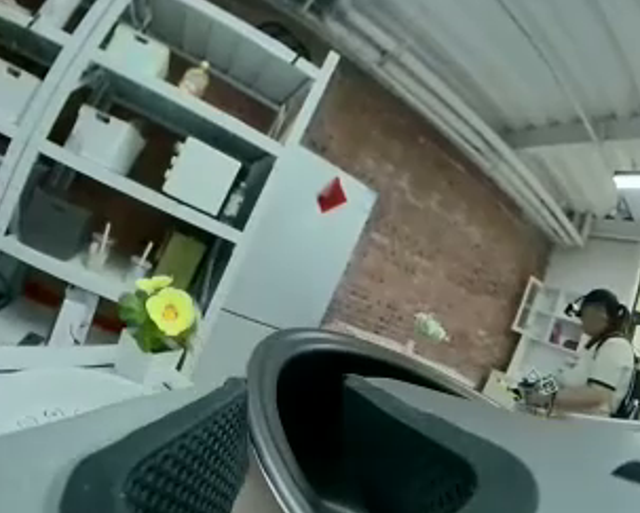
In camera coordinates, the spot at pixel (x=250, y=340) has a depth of 1.45 meters.
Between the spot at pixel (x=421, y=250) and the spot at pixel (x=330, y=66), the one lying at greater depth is the spot at pixel (x=421, y=250).
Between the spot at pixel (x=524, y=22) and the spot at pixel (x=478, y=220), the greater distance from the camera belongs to the spot at pixel (x=478, y=220).
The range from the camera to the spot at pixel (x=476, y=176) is 2.82 meters.
